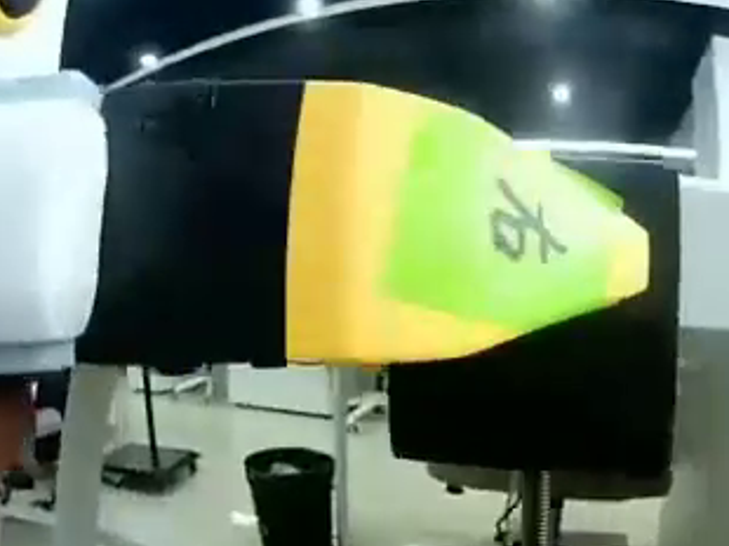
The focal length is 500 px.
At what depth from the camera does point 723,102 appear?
2.406 m

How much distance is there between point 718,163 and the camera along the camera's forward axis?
2.451m

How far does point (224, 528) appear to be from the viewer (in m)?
1.500

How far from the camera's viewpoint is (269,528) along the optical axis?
4.238ft

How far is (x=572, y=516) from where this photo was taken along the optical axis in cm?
142.4
